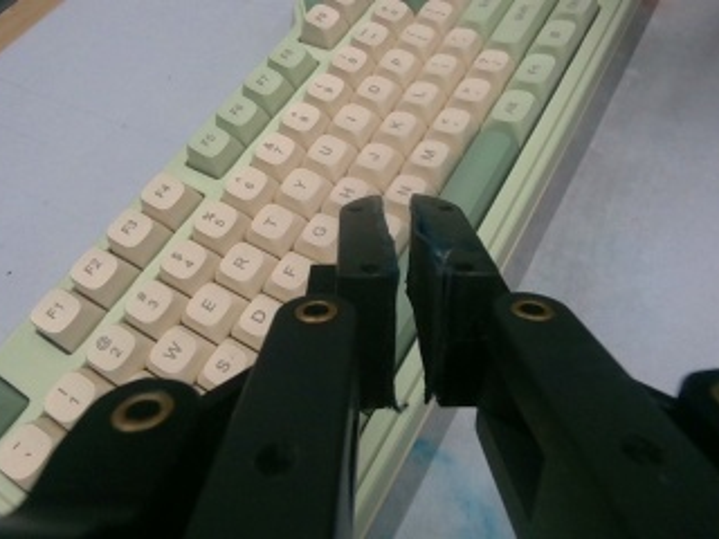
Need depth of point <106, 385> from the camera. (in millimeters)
161 millimeters
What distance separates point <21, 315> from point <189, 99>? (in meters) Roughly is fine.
0.14 meters
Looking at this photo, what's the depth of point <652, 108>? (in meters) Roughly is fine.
0.21 meters
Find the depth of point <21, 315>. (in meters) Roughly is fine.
0.22 meters
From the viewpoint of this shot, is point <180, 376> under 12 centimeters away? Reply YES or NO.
NO
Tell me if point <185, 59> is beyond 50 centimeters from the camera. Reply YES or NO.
NO
